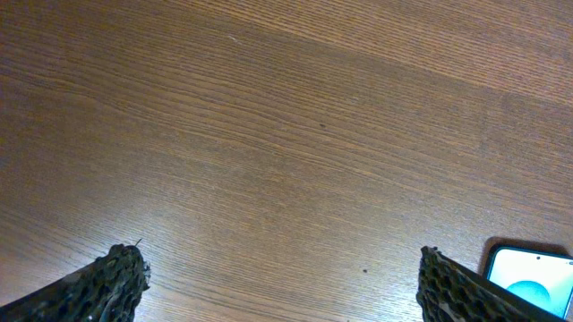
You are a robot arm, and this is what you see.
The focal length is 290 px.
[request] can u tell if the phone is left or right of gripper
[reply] right
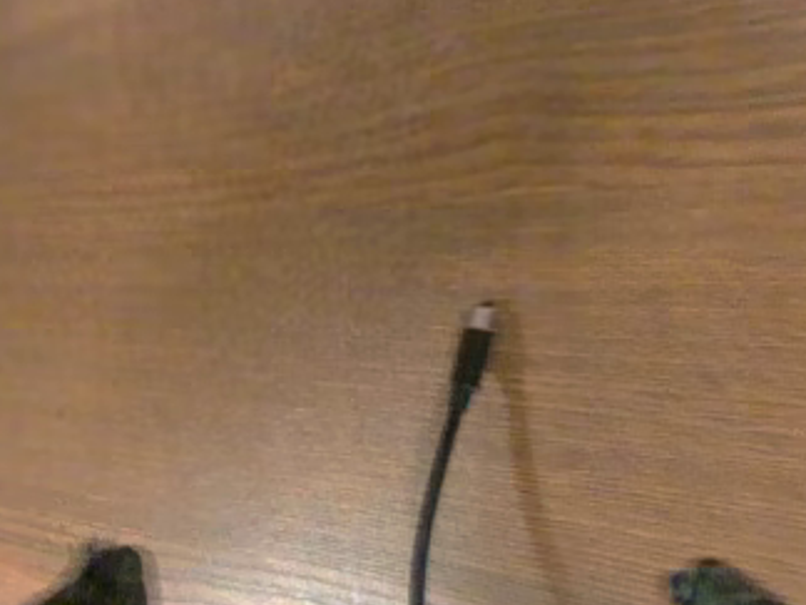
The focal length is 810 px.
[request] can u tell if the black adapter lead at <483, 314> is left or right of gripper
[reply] right
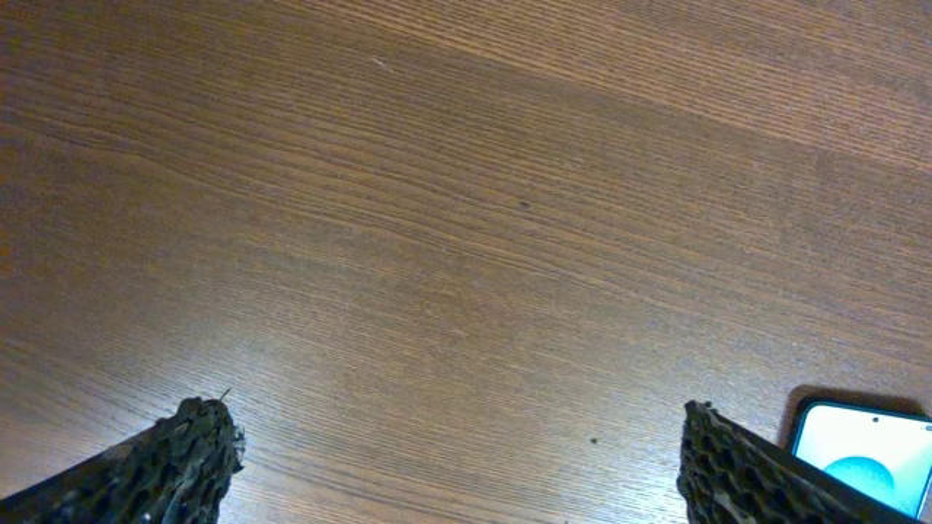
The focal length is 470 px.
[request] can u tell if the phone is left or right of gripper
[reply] right
